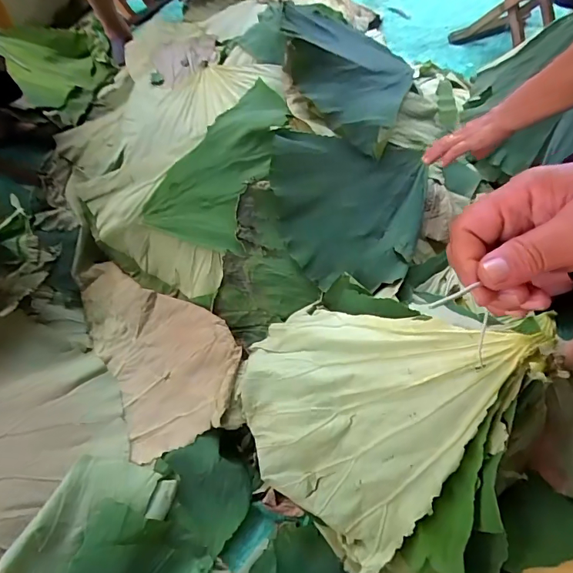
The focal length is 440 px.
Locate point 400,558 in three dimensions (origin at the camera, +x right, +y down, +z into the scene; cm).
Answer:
(14.2, 33.7, 54.0)

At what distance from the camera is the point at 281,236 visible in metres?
0.726

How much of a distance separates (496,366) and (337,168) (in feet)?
1.435

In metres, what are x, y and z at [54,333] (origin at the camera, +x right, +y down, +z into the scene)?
(-0.416, 0.083, 0.782)

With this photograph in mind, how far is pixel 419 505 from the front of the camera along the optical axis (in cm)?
49.9

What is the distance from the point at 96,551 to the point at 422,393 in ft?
1.401

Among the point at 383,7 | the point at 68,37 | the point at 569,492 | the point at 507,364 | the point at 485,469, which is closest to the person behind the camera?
the point at 507,364

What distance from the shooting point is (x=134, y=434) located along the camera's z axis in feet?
2.077

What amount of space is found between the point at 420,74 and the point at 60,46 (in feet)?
3.565

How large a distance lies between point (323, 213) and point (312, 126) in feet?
0.539

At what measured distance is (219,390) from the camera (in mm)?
641

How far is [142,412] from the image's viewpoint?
0.659 meters

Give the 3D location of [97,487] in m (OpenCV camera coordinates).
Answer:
(-0.247, 0.262, 0.570)

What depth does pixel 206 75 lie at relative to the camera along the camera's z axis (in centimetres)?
85.2

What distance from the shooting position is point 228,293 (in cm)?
71.2

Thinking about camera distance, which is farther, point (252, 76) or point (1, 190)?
point (1, 190)

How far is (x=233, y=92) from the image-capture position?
835 mm

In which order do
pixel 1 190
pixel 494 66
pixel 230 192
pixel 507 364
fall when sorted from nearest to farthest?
pixel 507 364 → pixel 230 192 → pixel 494 66 → pixel 1 190

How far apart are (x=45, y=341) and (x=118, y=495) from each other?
328 mm

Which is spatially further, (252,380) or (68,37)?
(68,37)

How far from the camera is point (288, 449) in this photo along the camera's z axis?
554 mm

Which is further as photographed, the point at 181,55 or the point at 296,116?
the point at 181,55

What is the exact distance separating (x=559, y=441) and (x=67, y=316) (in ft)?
2.697
